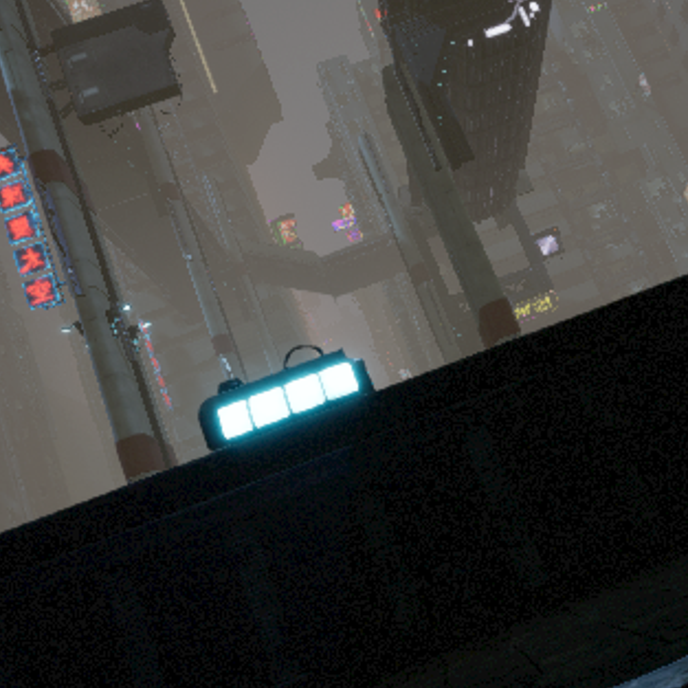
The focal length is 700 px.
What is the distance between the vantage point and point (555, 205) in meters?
61.4

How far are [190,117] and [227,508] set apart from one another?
71113 mm

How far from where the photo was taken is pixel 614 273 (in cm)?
6165

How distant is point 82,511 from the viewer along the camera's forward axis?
5.48 m

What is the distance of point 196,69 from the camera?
74.2 meters

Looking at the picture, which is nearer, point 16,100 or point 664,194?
point 16,100

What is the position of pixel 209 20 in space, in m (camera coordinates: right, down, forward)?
(-12.57, -32.11, 80.67)

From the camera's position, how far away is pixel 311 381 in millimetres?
5516

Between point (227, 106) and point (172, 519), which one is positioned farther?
point (227, 106)

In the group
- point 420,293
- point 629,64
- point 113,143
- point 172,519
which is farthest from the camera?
point 629,64

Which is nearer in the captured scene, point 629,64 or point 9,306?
point 629,64

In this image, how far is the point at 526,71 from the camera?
25.6m

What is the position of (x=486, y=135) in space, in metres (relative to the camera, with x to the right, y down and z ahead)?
(5.79, -7.98, 28.31)

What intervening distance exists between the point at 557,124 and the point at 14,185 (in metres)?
55.5

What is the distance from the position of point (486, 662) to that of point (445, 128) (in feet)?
66.8

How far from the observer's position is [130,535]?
17.1 feet

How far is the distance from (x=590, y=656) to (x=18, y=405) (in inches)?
3119

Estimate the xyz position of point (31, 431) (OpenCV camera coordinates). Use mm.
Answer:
(-29369, 9166, 73596)

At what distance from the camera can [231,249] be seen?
56657 millimetres

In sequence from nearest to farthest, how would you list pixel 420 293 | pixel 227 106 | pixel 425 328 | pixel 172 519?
pixel 172 519
pixel 420 293
pixel 425 328
pixel 227 106

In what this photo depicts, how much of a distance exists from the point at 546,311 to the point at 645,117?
23.2 m

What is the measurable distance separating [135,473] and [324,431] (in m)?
15.1

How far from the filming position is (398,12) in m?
24.5
